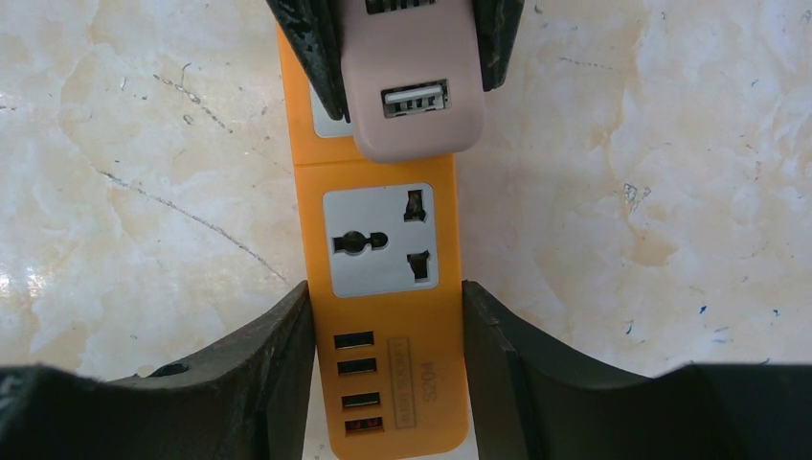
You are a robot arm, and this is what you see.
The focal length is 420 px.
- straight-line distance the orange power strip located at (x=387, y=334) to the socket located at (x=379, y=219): 0.037 metres
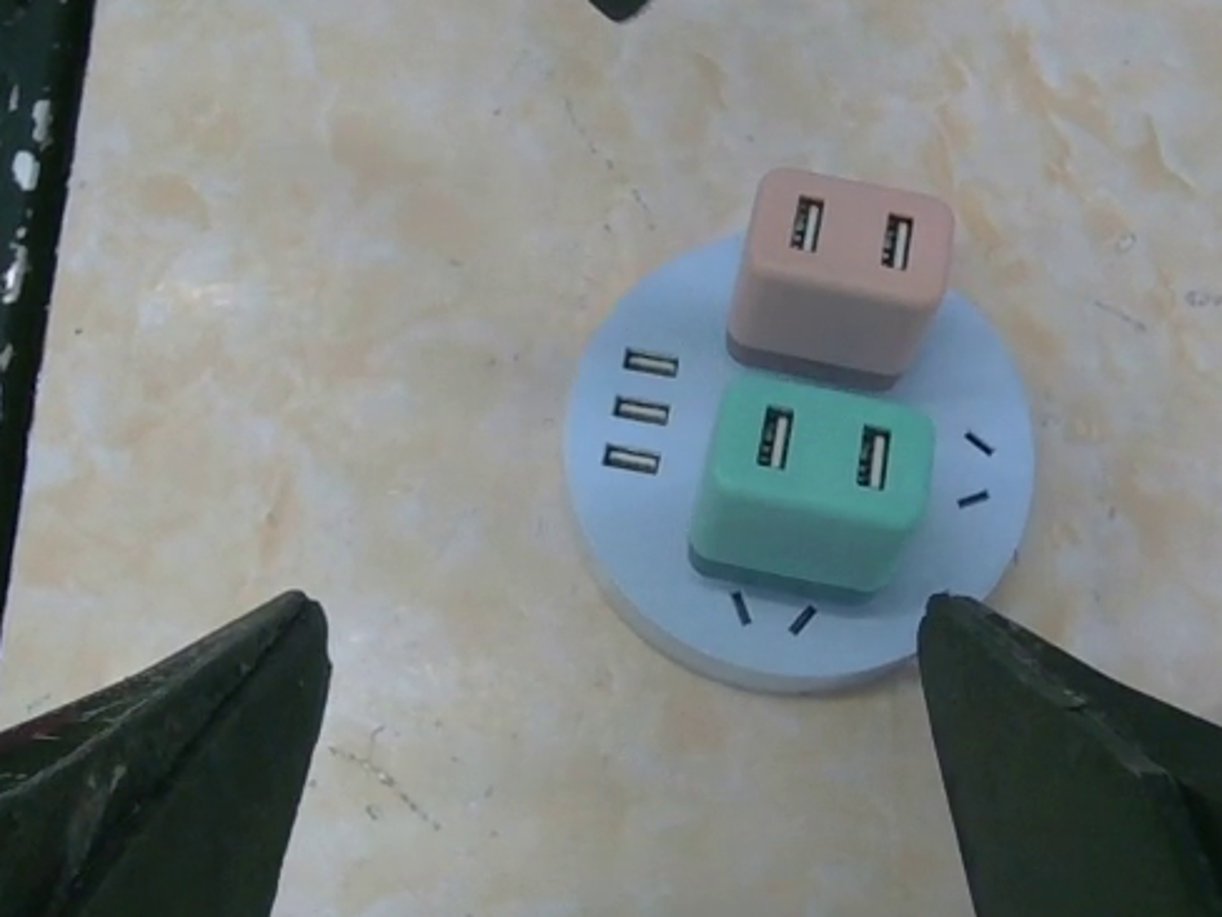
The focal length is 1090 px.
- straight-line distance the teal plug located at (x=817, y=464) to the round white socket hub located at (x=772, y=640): 0.056 metres
